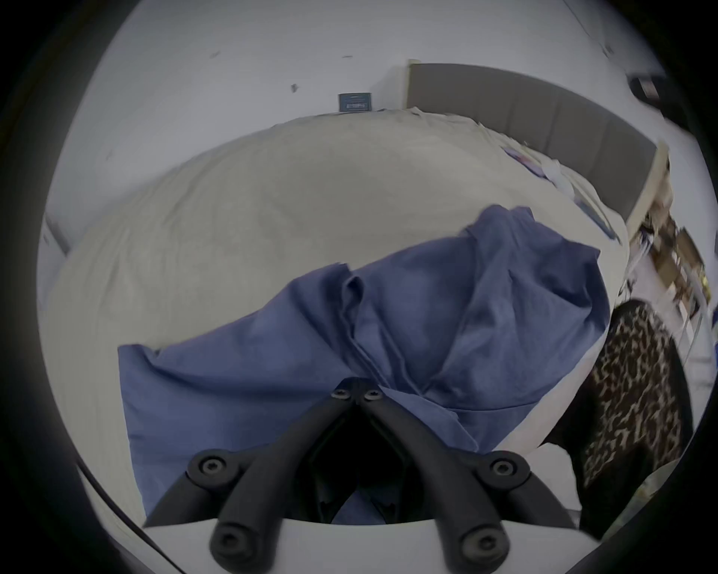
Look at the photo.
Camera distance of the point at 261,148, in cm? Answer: Roughly 41.4cm.
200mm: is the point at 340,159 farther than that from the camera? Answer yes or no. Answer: yes
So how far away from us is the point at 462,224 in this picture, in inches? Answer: Roughly 8.5in from the viewpoint.
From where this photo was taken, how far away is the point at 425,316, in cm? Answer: Its depth is about 13.1cm.
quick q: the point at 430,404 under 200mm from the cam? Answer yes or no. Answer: yes
